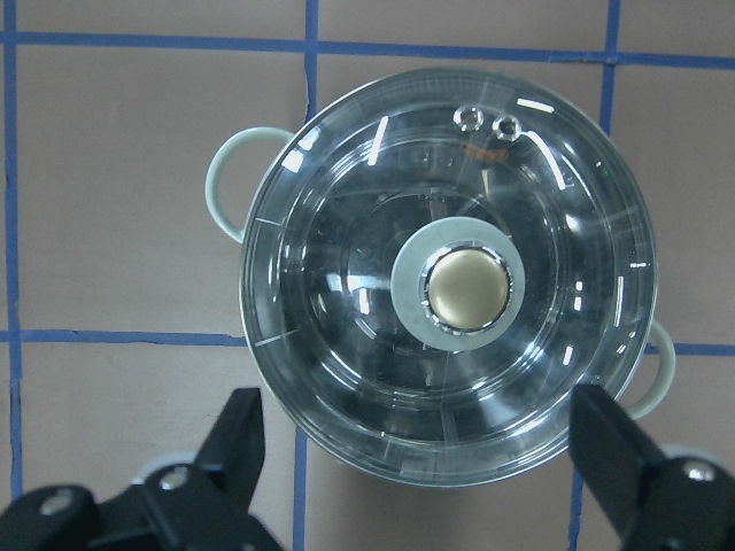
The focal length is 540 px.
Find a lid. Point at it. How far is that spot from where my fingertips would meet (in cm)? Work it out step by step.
Where the fingertips would meet: pixel (415, 403), depth ≈ 15.9 cm
Lid: pixel (450, 263), depth ≈ 25.0 cm
Ahead = object depth - fingertip depth = 25.0 - 15.9 = 9.1 cm
Right of the fingertips ≈ 2.3 cm
Down from the fingertips ≈ -4.3 cm
Total distance = √(ahead² + right² + down²) = √(9.1² + 2.3² + (-4.3)²) = 10.3 cm
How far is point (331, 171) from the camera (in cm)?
32.6
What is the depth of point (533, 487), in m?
0.460
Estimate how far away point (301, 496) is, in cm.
45.7
